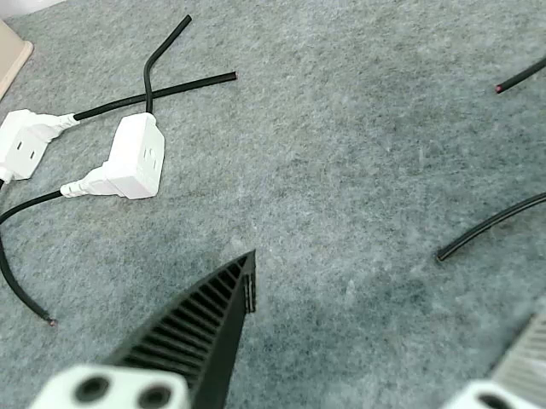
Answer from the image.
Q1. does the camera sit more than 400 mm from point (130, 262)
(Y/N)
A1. N

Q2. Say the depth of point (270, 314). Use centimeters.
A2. 17.4 cm

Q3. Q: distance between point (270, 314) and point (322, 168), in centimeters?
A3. 8.0 cm

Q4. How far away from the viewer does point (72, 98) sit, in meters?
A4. 0.325 m

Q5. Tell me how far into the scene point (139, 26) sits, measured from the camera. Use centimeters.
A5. 34.5 cm

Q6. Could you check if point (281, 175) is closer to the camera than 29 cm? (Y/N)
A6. Y

